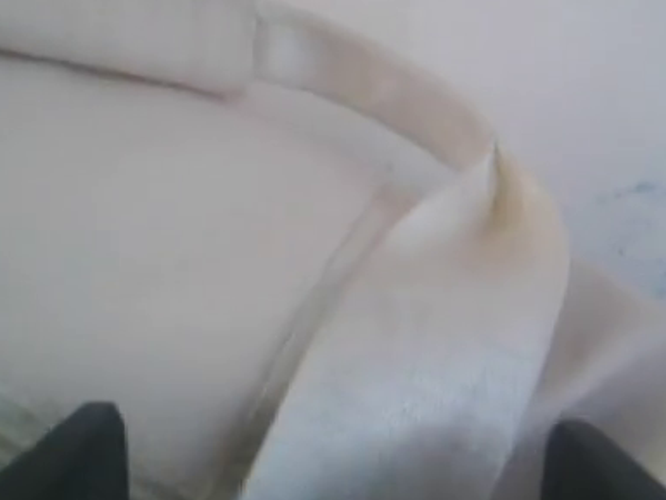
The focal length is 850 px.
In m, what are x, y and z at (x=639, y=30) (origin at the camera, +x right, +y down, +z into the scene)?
(0.078, -0.056, 0.217)

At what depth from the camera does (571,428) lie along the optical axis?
11.3 centimetres

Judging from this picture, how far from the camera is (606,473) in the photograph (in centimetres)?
9.9

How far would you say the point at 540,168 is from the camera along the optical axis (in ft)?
0.74

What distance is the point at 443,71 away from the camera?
232mm

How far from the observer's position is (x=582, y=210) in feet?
0.73

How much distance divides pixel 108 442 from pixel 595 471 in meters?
0.06

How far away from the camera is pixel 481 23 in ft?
0.75

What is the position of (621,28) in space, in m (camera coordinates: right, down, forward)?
(0.074, -0.057, 0.219)

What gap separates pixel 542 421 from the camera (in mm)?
154

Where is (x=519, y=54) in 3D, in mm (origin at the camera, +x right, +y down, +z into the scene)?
(50, -52, 226)

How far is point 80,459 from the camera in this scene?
98 mm

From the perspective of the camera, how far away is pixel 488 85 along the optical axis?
0.23 m
